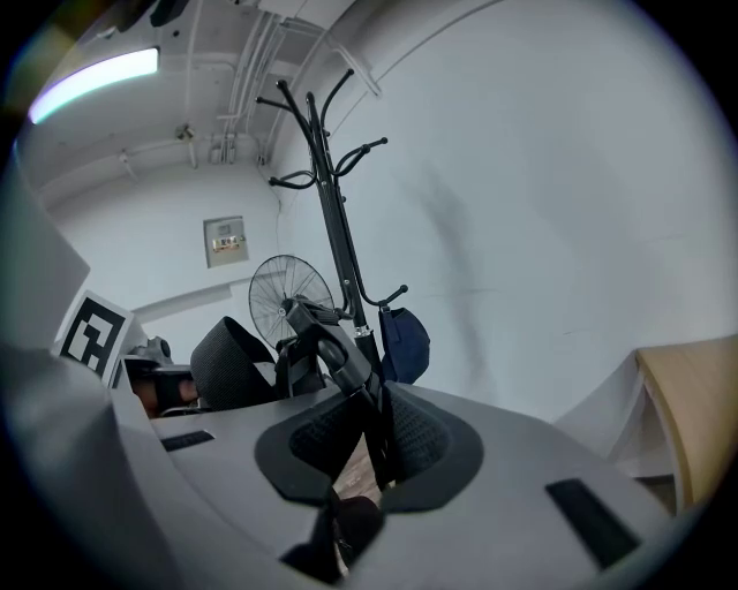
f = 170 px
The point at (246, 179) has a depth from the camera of 200.1 cm.
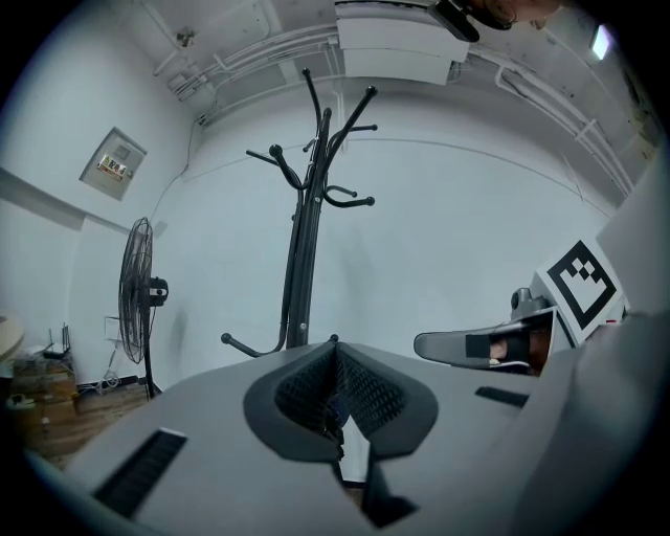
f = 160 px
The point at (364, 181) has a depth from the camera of 90.0 cm.
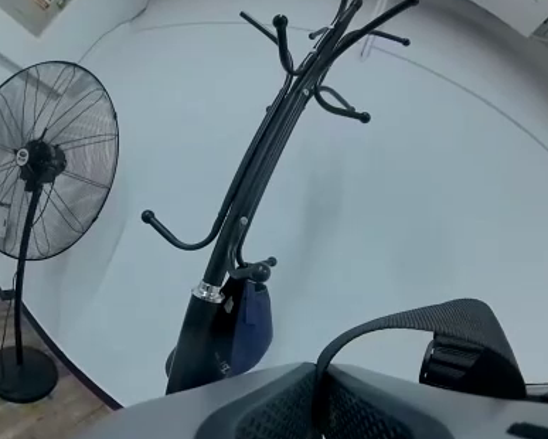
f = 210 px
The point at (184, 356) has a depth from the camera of 32.6 cm.
